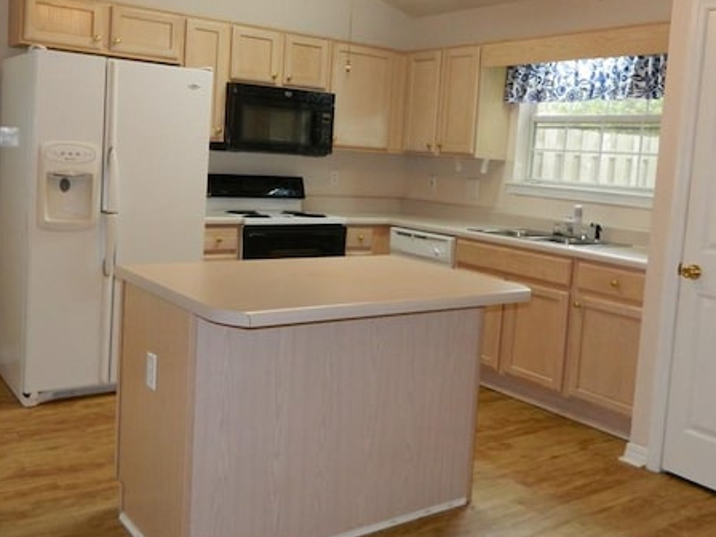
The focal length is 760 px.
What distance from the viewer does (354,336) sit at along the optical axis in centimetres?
250

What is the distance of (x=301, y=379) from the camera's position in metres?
2.40

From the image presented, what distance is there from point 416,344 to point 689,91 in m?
1.59

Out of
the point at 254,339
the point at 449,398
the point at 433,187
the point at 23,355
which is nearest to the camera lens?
the point at 254,339

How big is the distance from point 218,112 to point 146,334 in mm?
2383

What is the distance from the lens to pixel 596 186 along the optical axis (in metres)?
4.47

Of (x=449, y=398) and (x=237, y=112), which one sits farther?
(x=237, y=112)

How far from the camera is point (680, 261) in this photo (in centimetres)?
319

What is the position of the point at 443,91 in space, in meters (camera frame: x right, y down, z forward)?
(0.56, -1.16, 4.97)

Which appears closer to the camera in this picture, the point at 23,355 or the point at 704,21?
the point at 704,21

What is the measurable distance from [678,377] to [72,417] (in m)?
2.71

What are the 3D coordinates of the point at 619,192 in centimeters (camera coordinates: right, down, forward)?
(148, -43, 430)

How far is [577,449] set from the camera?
3556mm

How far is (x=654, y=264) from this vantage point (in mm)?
3316

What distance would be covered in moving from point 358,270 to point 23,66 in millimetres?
2075

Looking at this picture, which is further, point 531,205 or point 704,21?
point 531,205

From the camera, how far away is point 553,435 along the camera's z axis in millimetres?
3725

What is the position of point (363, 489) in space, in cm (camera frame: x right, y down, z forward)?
(2, 75, 263)

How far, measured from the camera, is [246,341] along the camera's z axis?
2.26 meters

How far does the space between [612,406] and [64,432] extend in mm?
2510

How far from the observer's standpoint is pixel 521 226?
4855 mm

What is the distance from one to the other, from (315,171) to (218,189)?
797 mm

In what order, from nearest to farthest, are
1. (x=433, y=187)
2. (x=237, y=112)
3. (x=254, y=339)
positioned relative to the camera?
1. (x=254, y=339)
2. (x=237, y=112)
3. (x=433, y=187)
